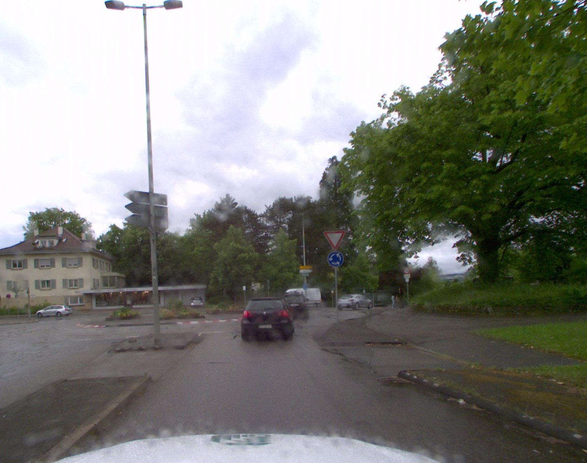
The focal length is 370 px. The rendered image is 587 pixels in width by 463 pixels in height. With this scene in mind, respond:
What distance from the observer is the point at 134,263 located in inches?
2606

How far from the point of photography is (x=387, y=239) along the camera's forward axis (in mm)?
25457

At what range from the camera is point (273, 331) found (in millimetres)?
11627

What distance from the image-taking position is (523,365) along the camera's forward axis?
7.24 m

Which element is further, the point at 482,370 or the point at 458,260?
the point at 458,260

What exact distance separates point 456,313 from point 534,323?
6.58m

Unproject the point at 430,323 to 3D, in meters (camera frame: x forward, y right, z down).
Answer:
(14.82, 5.09, 3.53)

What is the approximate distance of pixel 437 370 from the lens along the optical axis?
6.77m

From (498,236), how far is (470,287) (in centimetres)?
382

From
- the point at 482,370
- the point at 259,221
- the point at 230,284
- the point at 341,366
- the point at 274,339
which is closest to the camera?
the point at 482,370

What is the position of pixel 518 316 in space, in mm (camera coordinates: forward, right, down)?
(15426, 8403, 3326)

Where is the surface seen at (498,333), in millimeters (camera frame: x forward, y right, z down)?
(10970, 5537, 2860)

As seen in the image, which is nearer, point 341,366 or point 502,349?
point 341,366

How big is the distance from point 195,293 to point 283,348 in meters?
48.4

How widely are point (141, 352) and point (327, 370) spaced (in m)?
5.44

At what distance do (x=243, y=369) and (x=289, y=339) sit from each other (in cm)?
476

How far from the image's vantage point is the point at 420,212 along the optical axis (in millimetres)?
18532

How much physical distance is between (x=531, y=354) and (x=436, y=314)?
33.8 ft

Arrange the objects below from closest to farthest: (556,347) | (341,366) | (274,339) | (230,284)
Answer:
(341,366)
(556,347)
(274,339)
(230,284)

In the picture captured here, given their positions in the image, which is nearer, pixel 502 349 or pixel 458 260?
pixel 502 349

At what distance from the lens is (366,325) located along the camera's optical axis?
51.1 ft

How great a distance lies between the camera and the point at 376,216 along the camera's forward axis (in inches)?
1030

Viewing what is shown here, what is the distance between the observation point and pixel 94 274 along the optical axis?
5367cm
